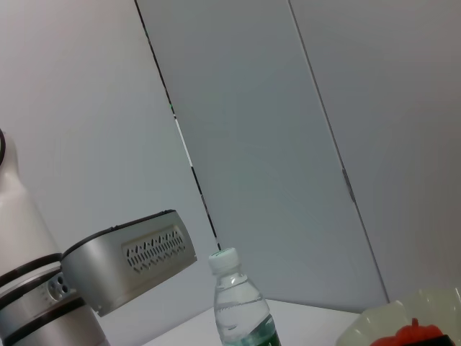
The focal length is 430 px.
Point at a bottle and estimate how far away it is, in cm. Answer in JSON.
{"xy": [241, 311], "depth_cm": 45.2}
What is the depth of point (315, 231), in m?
0.67
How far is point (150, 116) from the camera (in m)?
0.90
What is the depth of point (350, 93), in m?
0.54
